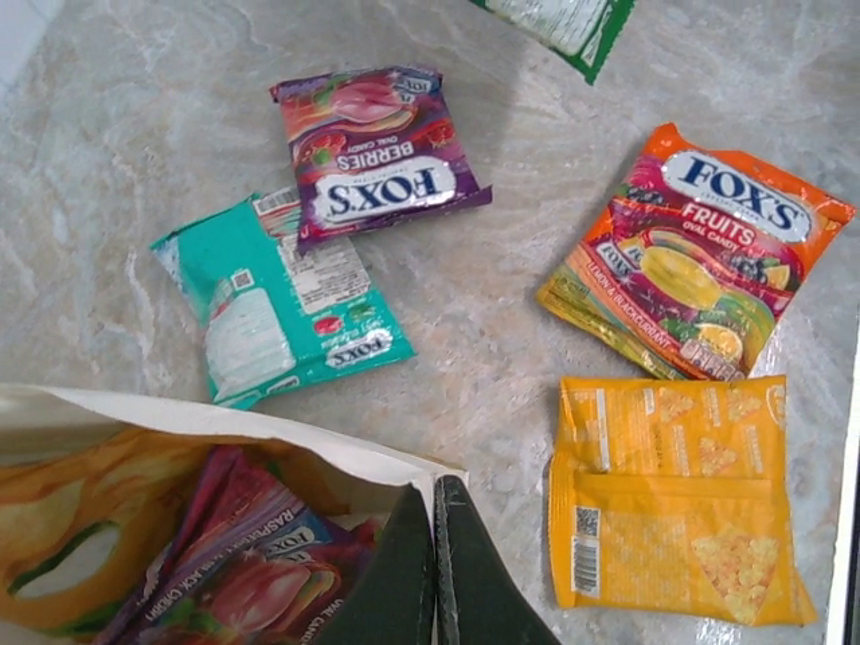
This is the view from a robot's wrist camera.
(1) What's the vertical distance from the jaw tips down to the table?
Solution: 24.1 cm
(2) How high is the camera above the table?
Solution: 34.1 cm
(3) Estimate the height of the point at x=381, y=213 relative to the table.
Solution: 3.3 cm
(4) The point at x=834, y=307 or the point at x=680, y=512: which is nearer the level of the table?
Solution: the point at x=834, y=307
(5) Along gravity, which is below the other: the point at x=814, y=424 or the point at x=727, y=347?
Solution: the point at x=814, y=424
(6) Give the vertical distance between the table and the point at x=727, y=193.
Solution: 2.3 cm
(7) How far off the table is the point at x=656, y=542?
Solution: 2.7 cm
